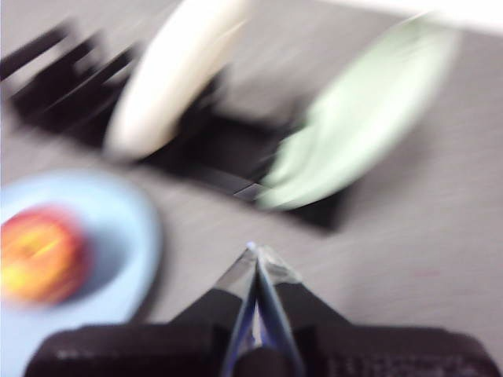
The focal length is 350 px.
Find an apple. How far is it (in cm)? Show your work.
Location: (38, 253)
Edges: (44, 208), (44, 304)
Apparent span = 304 - 208 = 96 px
True span ≈ 7.2 cm
Distance = focal length * true span / apparent span = 350 * 7.2 / 96 = 26.2 cm
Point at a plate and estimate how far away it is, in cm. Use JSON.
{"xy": [134, 236], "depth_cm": 33.0}
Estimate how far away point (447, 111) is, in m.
0.478
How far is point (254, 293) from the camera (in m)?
0.113
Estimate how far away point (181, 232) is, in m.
0.347
